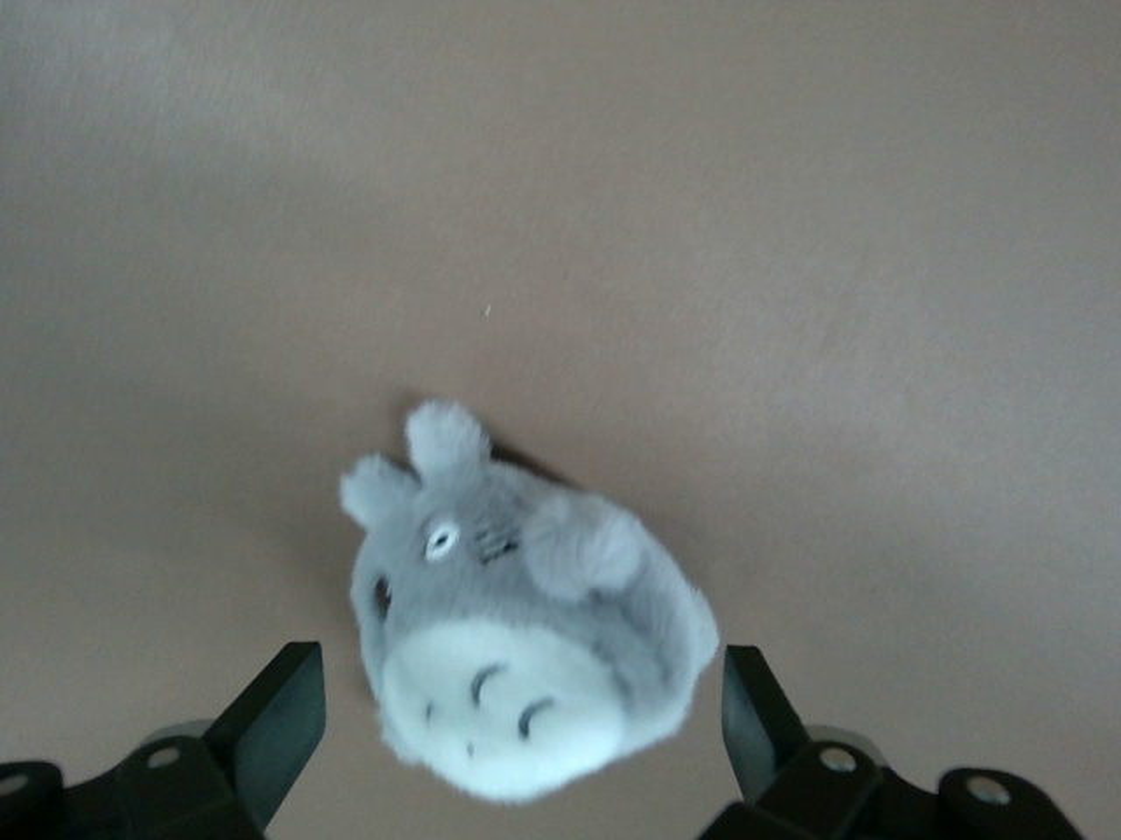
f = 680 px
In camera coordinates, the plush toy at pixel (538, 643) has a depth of 14.8cm.
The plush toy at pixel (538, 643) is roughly 8.9cm across.
